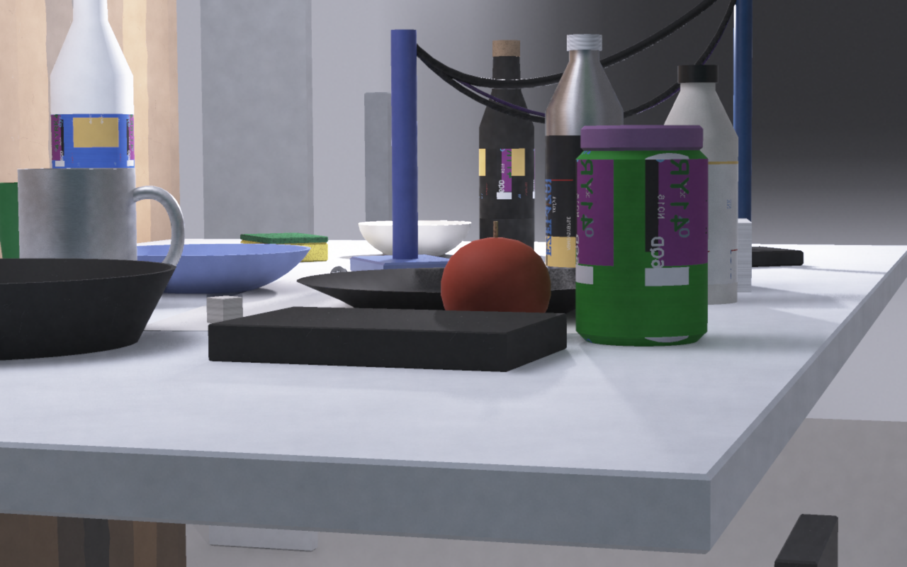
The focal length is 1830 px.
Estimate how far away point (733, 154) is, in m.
1.358
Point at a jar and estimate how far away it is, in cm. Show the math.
Pixel: (641, 235)
Edges: (641, 125), (641, 346)
Size in pixels = 346 − 125 = 221 px
True size ≈ 12.9 cm
Depth = focal length × true size ÷ size in pixels = 1830 × 12.9 ÷ 221 = 106.8 cm
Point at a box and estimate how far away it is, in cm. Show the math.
Pixel: (390, 338)
Edges: (208, 334), (566, 343)
Size in pixels = √((566 − 208)² + (343 − 334)²) = 358 px
True size ≈ 20.7 cm
Depth = focal length × true size ÷ size in pixels = 1830 × 20.7 ÷ 358 = 105.8 cm
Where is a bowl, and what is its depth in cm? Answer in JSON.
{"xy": [225, 267], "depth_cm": 144.7}
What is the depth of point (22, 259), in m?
1.234
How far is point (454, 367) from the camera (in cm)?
97.3
